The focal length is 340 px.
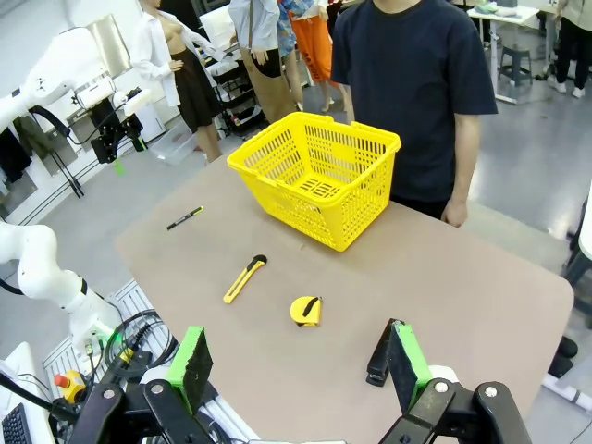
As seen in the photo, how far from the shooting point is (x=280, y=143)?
887 mm

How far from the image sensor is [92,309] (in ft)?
2.82

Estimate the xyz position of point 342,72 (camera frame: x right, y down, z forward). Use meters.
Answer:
(0.137, -0.464, 0.912)

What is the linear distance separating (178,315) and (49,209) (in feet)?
13.50

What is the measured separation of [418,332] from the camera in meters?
0.57

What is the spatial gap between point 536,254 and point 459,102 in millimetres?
1356

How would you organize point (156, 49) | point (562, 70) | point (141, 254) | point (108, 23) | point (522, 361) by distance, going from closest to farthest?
point (522, 361) < point (141, 254) < point (156, 49) < point (562, 70) < point (108, 23)

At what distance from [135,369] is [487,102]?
112.1 cm

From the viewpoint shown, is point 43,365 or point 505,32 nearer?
point 43,365

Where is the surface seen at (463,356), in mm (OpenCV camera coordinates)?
(293, 221, 509)

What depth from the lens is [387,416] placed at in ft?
1.57

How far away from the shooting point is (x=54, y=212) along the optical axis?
3.50 metres

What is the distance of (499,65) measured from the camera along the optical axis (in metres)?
2.97

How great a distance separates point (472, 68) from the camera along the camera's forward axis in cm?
61.5

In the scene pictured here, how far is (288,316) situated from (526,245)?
1621 millimetres

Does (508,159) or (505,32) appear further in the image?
(505,32)

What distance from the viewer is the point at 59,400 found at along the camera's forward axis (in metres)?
0.73

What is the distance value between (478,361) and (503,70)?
389.9 centimetres

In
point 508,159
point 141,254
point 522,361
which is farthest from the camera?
point 508,159

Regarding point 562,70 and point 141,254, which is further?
point 562,70

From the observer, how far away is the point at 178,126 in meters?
3.72

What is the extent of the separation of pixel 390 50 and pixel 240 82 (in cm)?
268.6

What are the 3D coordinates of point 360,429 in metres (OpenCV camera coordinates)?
(0.105, 0.325, 0.475)
